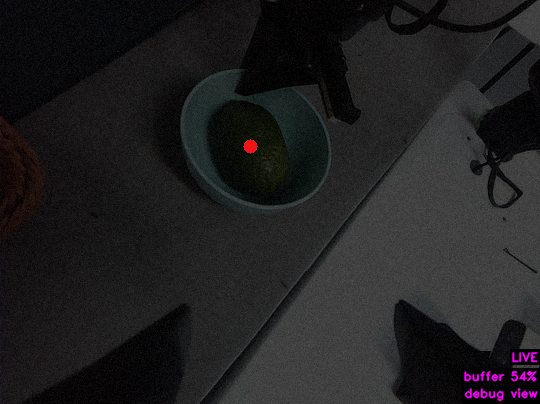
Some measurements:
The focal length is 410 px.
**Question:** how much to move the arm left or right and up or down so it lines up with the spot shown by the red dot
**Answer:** The offset is 3.6cm to the left and 1.0cm up.

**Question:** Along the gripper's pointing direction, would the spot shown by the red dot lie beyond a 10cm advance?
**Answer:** yes

